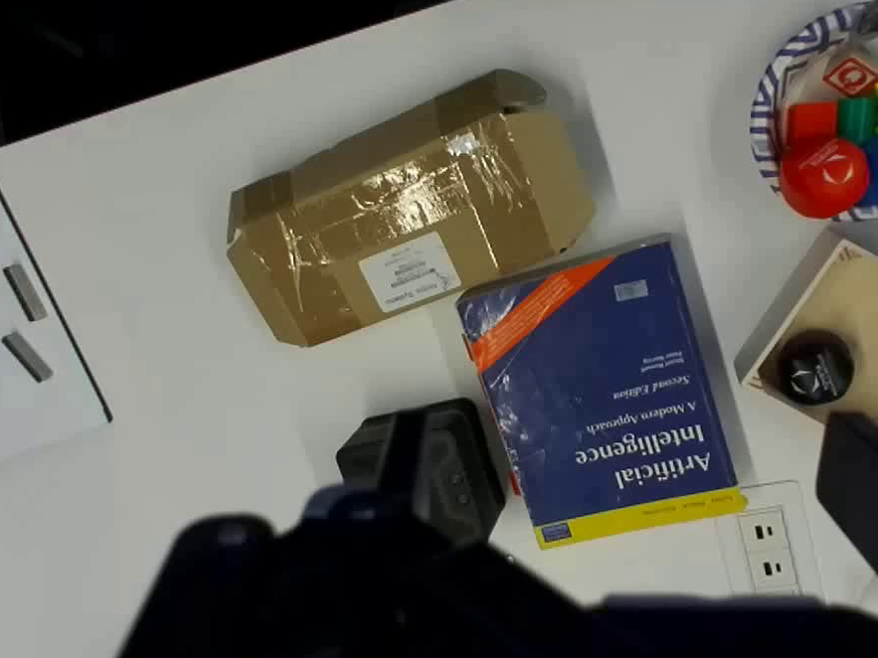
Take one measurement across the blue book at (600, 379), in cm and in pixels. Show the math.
True span ≈ 21.9 cm
Endpoints: (566, 261), (638, 505)
Span in the image = √((638 - 566)² + (505 - 261)²) = 254 px
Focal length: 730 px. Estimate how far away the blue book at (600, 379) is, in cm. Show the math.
Depth = focal length · true span / span in the image = 730 · 21.9 / 254 = 62.9 cm
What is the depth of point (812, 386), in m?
0.558
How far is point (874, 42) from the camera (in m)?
0.481
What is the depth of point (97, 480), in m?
0.794
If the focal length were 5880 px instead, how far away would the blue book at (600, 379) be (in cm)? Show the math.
Depth = focal length · true span / span in the image = 5880 · 21.9 / 254 = 507.0 cm
